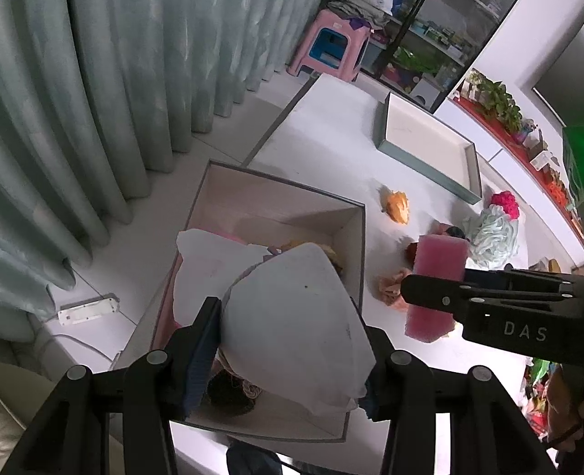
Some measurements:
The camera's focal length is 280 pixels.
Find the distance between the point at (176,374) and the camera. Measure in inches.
The point at (176,374) sits about 2.8 in away.

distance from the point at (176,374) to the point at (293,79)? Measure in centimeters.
About 171.1 cm apart.

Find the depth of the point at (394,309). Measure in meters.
It's about 0.417 m away.

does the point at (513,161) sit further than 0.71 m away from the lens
Yes.

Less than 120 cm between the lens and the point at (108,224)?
Yes.

